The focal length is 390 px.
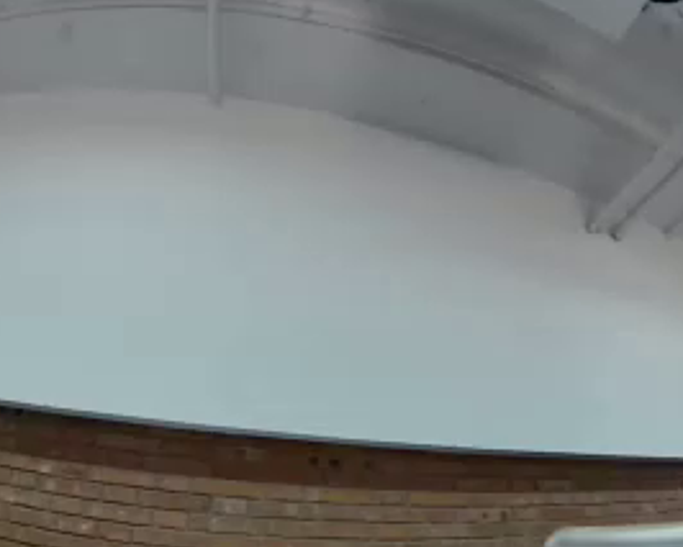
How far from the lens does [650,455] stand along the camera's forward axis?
1.211 m

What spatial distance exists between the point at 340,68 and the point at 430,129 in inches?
22.21

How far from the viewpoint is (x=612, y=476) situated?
49.52 inches

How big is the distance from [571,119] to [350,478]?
213.5 cm

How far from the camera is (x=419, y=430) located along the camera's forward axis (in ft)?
3.795

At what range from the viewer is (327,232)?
1611 mm

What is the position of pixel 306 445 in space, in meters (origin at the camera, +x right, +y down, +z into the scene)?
(-0.131, 0.562, 1.209)

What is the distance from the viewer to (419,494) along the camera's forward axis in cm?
114.4

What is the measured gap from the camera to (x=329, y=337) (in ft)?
4.328

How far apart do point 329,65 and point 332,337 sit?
1.396m

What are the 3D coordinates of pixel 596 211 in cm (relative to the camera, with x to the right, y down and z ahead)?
(154.2, -46.8, 215.7)

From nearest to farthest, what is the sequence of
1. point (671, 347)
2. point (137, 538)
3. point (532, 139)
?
point (137, 538), point (671, 347), point (532, 139)

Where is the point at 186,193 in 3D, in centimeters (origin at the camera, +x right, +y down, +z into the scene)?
(-62.9, -33.9, 163.0)

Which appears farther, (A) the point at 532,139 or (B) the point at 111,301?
(A) the point at 532,139

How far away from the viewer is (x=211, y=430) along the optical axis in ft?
3.593

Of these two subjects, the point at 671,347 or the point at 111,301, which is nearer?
the point at 111,301

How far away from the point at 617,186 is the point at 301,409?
92.31 inches

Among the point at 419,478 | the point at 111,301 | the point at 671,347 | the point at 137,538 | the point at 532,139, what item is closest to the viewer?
the point at 137,538

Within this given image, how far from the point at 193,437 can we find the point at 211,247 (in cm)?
68.3

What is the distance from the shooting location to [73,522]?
958 mm

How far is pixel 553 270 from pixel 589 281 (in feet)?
0.764

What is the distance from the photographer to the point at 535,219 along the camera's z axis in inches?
76.90
